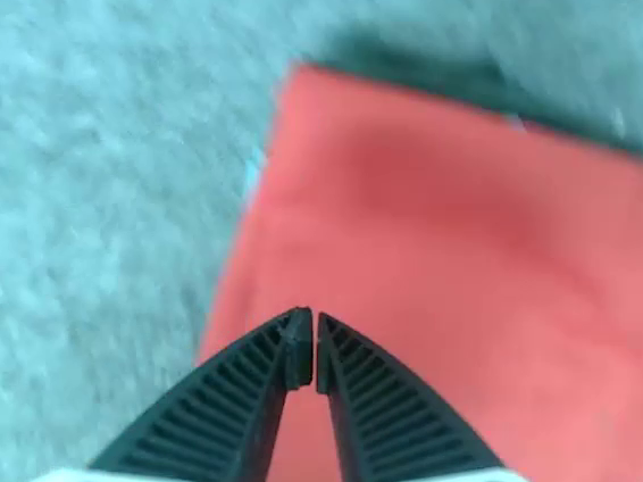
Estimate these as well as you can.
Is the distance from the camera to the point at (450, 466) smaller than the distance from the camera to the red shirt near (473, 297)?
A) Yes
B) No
A

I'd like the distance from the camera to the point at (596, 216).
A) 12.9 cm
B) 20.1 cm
B

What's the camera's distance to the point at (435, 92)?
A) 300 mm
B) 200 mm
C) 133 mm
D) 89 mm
B

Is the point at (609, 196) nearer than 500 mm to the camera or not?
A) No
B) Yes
B

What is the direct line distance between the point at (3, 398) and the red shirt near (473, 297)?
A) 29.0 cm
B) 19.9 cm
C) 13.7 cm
B

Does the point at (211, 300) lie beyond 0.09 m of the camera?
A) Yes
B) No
A

